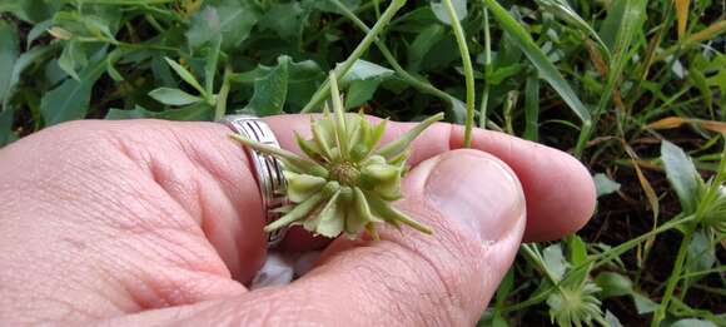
how much farther the spot at [143, 78] is than the silver ring at [264, 169] - 66 millimeters.
the seed pod at [343, 173] z distance from camera - 187 millimeters.
the spot at [541, 221] z distance from camera - 225 millimeters.
the spot at [237, 259] camera range - 212 millimeters.
